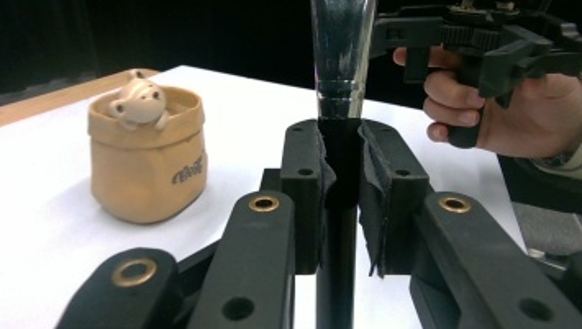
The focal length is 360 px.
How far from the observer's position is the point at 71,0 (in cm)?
210.7

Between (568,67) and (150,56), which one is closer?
(568,67)

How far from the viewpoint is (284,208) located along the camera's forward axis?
72mm

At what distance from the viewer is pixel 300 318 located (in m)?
0.202

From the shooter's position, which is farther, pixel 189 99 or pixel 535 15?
pixel 189 99

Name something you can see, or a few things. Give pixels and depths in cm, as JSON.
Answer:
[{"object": "pot", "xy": [146, 166], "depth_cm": 24.2}, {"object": "brush handle", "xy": [338, 282], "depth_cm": 9.8}]

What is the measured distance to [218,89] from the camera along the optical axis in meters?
0.545

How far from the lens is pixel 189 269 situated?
69 millimetres

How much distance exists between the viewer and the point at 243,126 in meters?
0.432

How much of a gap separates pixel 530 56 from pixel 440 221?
0.590ft

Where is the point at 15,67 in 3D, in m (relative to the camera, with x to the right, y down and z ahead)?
(-1.445, -0.509, 1.955)

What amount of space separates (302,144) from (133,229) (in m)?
0.211

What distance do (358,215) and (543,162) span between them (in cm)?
28.7

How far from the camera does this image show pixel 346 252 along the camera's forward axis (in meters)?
0.097

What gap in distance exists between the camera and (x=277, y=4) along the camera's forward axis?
94.1cm

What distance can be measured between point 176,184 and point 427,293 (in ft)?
0.707

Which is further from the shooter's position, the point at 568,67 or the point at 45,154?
the point at 45,154

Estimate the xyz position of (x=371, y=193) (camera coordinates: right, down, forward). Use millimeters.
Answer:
(19, 7, 84)
